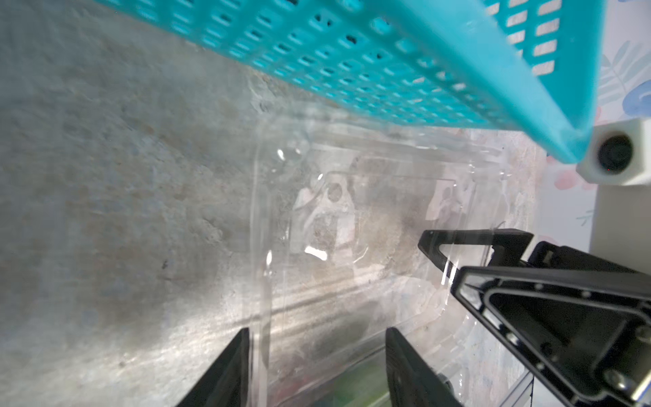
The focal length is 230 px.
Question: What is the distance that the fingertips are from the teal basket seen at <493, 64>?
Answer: 0.099m

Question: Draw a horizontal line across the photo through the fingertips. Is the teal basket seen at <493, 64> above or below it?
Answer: above

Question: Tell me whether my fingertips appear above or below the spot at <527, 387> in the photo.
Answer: above

